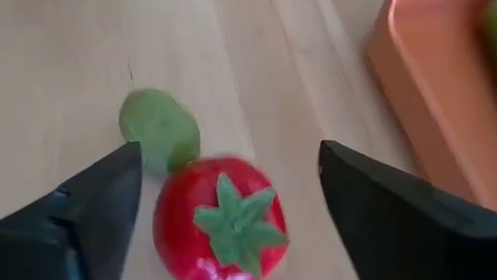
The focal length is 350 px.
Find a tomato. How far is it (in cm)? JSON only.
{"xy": [220, 221], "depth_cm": 15.4}
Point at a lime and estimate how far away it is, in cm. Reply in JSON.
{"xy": [162, 128], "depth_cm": 20.2}
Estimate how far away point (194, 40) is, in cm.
26.7
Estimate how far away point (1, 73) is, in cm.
26.2
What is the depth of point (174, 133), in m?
0.20
